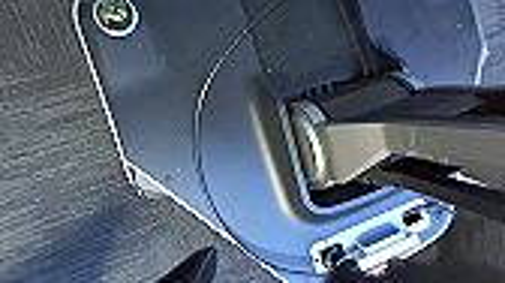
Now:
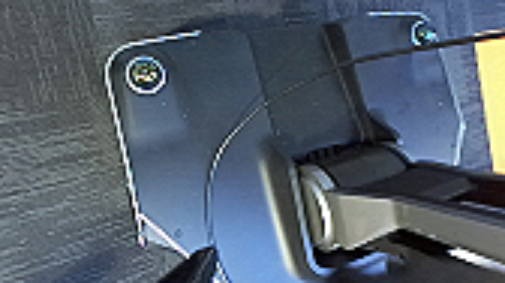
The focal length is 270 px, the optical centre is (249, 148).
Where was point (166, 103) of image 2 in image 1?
[142, 46]
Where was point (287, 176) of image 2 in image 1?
[278, 115]
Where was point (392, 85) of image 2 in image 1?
[400, 8]
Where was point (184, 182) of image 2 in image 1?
[170, 128]
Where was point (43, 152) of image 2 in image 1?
[42, 113]
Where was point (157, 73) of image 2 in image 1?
[127, 11]
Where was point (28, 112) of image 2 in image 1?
[21, 75]
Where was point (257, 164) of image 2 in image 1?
[245, 105]
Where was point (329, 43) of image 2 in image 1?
out of view
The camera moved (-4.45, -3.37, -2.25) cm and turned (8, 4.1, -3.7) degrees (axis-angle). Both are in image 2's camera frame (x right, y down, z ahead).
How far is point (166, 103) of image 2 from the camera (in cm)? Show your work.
In image 1: (142, 46)
Lens distortion: small
With the camera's turn undone = (142, 46) rotated by (-8, -4.1, 3.7) degrees = (130, 78)
Disparity in x = 130 - 166 = -36 px
Pixels from centre = 130 - 249 = -119 px
Depth = (focal length * move right - pixels from centre * move ahead) / disparity = (270 * (-4.45) - (-119) * (-2.25)) / (-36) = (-1201.5 - 267.75) / (-36) = -1469.25 / (-36) = 40.8 cm
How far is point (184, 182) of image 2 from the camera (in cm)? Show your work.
In image 1: (170, 128)
Lens distortion: small
With the camera's turn undone = (170, 128) rotated by (-8, -4.1, 3.7) degrees = (149, 160)
Disparity in x = 149 - 184 = -35 px
Pixels from centre = 149 - 249 = -100 px
Depth = (focal length * move right - pixels from centre * move ahead) / disparity = (270 * (-4.45) - (-100) * (-2.25)) / (-35) = (-1201.5 - 225) / (-35) = -1426.5 / (-35) = 40.8 cm
